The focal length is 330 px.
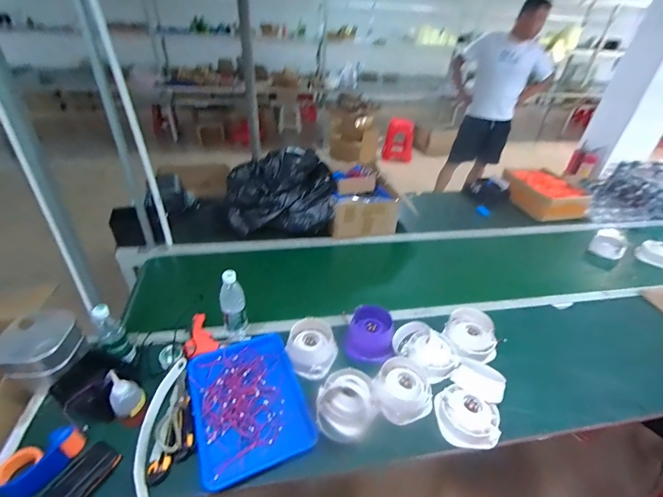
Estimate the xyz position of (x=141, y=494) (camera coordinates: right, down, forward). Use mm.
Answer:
(-369, 478, 647)

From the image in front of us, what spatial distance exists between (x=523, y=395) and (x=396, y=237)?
0.729m

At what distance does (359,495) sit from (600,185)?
2.016m

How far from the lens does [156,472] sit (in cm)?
68.6

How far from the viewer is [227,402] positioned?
80.7cm

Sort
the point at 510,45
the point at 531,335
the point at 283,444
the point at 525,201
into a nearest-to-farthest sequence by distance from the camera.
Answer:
the point at 283,444
the point at 531,335
the point at 525,201
the point at 510,45

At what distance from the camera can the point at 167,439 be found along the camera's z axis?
28.59 inches

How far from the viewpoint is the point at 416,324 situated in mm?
971

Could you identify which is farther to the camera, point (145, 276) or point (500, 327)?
point (145, 276)

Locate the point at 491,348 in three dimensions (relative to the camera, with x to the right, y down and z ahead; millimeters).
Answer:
(450, 282, 936)

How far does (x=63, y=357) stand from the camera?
0.782 meters

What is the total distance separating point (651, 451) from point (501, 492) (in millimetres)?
862

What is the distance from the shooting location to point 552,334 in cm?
104.2

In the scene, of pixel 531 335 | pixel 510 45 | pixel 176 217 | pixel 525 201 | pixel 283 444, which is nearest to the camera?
pixel 283 444

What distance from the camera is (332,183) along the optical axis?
138.6cm

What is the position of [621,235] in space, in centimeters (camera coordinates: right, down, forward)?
(170.7, -7.5, 195.5)

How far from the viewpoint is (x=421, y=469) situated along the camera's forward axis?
50.01 inches

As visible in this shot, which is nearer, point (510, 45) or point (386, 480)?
point (386, 480)

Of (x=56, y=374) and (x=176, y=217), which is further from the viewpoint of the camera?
(x=176, y=217)

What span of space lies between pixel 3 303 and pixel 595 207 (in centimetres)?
249.8

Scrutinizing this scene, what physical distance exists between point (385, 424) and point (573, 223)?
1.416 meters

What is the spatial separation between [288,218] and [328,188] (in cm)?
20.7

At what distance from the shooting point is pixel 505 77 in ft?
7.767
